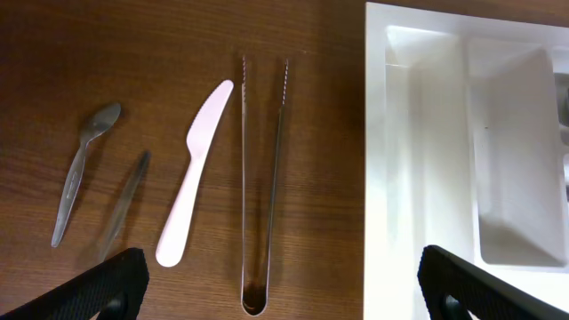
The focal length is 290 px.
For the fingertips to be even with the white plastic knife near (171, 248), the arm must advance eleven centimetres.
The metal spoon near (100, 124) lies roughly twenty-four centimetres from the fingertips.
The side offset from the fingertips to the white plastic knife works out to nine centimetres to the left.
